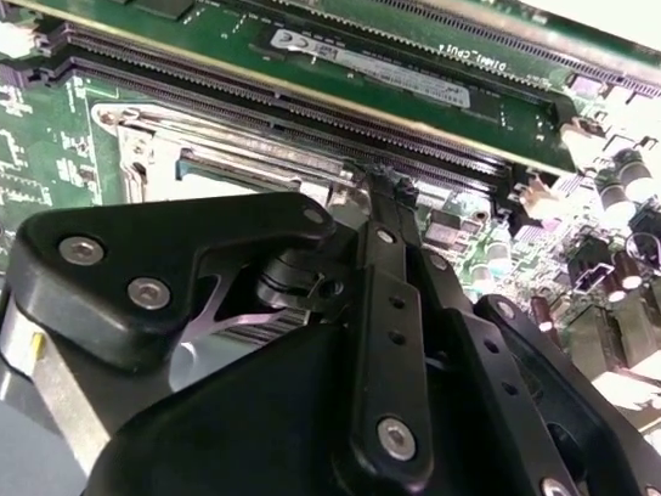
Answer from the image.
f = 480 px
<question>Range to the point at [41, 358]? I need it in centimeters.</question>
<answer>In camera coordinates, the point at [41, 358] has a depth of 7.4cm.</answer>
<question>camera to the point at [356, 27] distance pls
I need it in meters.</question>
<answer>The point at [356, 27] has a depth from the camera of 0.119m.</answer>
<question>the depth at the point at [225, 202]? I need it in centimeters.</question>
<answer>The point at [225, 202] is at a depth of 10.2cm.</answer>
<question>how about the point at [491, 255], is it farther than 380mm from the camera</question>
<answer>no</answer>
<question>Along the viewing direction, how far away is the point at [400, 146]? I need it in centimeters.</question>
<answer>The point at [400, 146] lies at roughly 14.4cm from the camera.</answer>
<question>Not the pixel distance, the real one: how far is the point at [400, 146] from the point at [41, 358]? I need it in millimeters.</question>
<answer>The vector from the point at [400, 146] to the point at [41, 358] has a length of 106mm.</answer>
